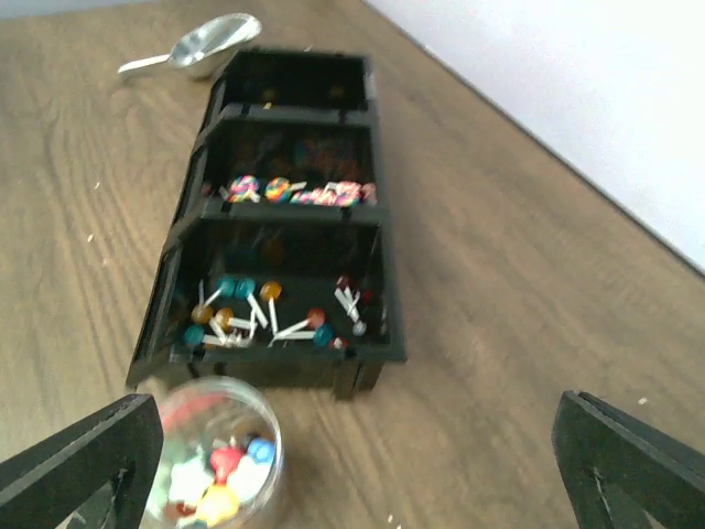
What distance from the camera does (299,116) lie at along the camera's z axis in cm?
39.5

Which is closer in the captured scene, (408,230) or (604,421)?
(604,421)

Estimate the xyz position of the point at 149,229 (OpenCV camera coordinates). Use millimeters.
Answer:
(-188, -32, 400)

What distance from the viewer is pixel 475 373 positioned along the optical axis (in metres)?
0.34

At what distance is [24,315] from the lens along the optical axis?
337 mm

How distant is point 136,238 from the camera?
15.44 inches

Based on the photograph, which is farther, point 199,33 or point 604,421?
point 199,33

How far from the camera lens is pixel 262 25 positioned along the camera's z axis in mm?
651

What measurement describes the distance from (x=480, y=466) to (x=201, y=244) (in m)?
0.27

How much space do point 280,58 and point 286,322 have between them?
29.8 cm

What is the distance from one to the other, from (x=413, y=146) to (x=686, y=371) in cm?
35.0

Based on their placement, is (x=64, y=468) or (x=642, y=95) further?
(x=642, y=95)

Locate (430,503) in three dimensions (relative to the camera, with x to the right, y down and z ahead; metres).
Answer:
(0.053, 0.160, 0.286)

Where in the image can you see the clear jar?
[187,388]

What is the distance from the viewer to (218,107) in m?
0.45

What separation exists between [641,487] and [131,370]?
0.29 meters

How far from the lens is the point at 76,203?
0.41 m

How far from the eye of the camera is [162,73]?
1.808 feet
